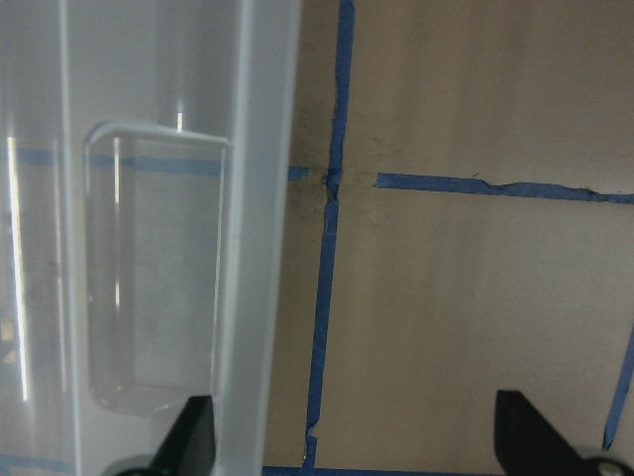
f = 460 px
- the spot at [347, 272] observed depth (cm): 32.5
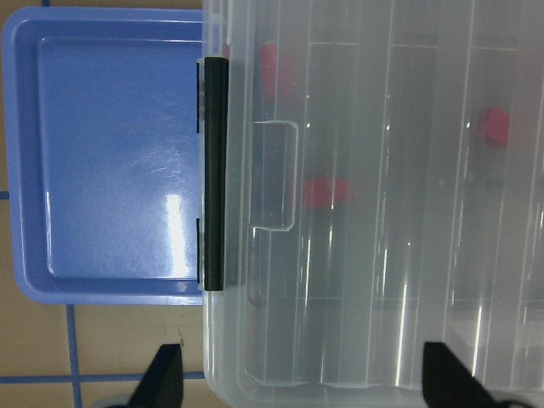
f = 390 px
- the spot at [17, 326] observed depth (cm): 49.0
